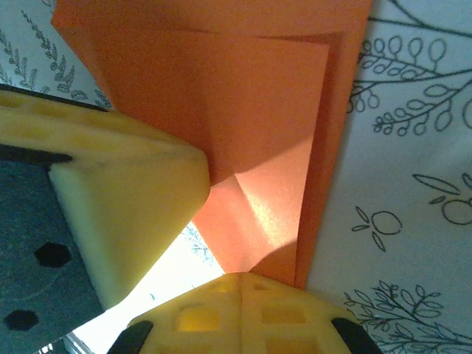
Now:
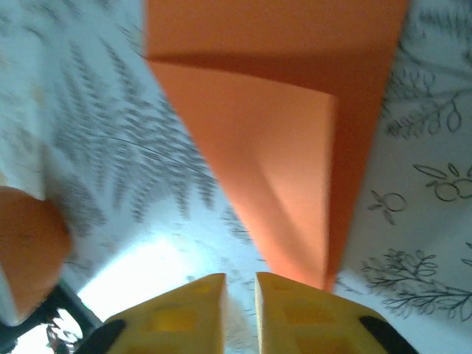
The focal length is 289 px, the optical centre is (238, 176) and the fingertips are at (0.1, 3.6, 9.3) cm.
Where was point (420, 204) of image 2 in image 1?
[421, 227]
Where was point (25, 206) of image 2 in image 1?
out of view
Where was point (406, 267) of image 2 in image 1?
[401, 305]
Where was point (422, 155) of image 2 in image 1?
[425, 161]
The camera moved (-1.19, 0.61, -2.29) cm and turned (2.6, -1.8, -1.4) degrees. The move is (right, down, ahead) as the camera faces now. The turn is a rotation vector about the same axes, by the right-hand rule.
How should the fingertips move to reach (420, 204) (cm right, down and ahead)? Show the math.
Same point in image 1: (421, 227)
Lens distortion: small
Without the rotation = (421, 227) rotated by (-2.6, 1.8, 1.4) degrees = (434, 247)
Disparity in y = 247 - 204 = 43 px
Pixels from centre = 247 - 176 = 71 px
Depth = (focal length * move down - pixels from centre * move ahead) / disparity = (289 * 0.61 - 71 * (-2.29)) / 43 = (176.29 - (-162.59)) / 43 = 338.88 / 43 = 7.9 cm
Right of the camera = (x - centre x) * depth / focal length = (420 - 238) * 7.9 / 289 = 5.0 cm
Down from the camera = (y - centre y) * depth / focal length = (204 - 176) * 7.9 / 289 = 0.8 cm
From the fingertips = (right, down, depth) - fingertips = (5.0, 0.8, 7.9) - (0.1, 3.6, 9.3) = (4.9, -2.8, -1.4) cm
Would closing now pinch that exact spot? no
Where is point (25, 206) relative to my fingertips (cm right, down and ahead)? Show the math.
Same point in image 1: out of view, so can't triangulate
Depth ≈ 21.8 cm
Right of the camera ≈ -16.3 cm
Down from the camera ≈ 2.3 cm
From the fingertips = (right, down, depth) - fingertips = (-16.3, 2.3, 21.8) - (0.1, 3.6, 9.3) = (-16.4, -1.3, 12.5) cm
Would closing now pinch that exact spot? no
